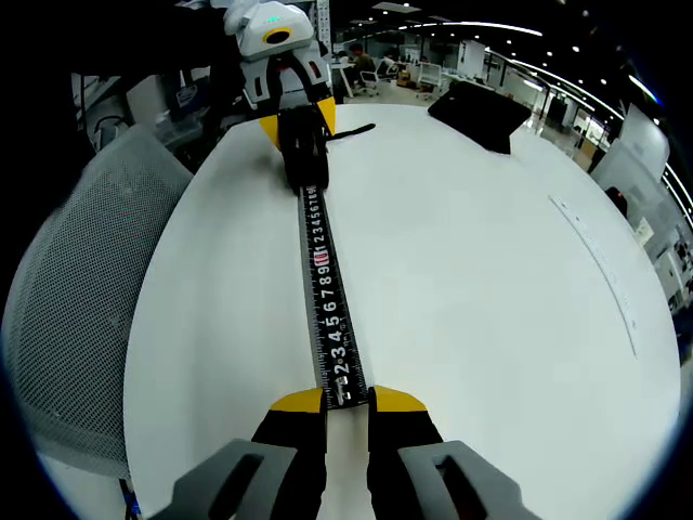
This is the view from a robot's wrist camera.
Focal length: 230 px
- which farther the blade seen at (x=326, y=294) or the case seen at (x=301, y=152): the case
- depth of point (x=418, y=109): 40 centimetres
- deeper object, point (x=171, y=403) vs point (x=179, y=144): point (x=179, y=144)
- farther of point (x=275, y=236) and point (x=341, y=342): point (x=275, y=236)
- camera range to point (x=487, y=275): 17 centimetres
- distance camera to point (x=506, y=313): 15 centimetres
